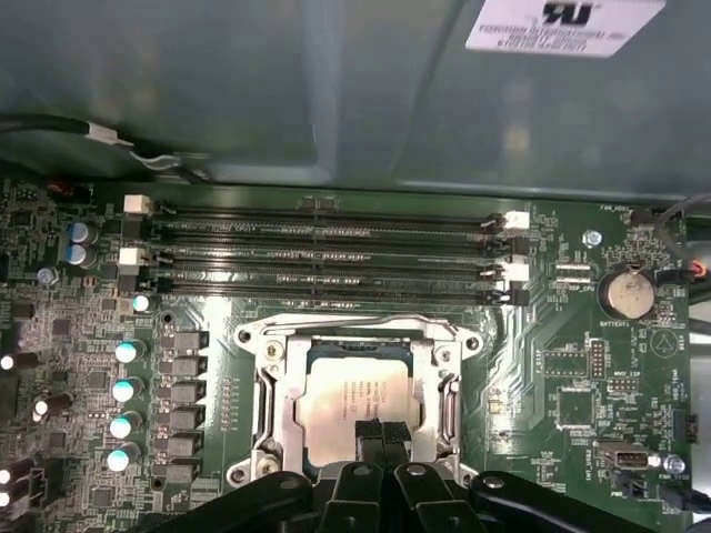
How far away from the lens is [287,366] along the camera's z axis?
0.18 m

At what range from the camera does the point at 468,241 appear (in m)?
0.19

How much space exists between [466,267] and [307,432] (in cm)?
9.4

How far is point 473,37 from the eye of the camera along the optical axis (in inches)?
3.34

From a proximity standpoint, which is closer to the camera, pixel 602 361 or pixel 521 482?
pixel 521 482

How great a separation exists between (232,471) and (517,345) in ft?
0.42

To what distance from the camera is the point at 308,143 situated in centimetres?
15.0

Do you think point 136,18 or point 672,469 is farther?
point 672,469

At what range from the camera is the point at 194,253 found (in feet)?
0.60

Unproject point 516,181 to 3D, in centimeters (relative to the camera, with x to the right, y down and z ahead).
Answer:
(6.5, -3.7, 17.8)

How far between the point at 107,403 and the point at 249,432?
2.35 inches

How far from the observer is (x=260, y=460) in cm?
17.4

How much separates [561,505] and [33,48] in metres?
0.16

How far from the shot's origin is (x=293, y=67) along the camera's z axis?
10.1 cm

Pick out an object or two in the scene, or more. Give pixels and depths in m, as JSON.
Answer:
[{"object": "cpu", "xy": [358, 402], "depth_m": 0.175}]

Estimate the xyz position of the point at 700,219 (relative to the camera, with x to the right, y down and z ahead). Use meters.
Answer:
(0.167, -0.026, 0.210)

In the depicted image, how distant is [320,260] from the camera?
0.18 meters

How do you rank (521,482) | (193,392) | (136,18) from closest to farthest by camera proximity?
1. (136,18)
2. (521,482)
3. (193,392)
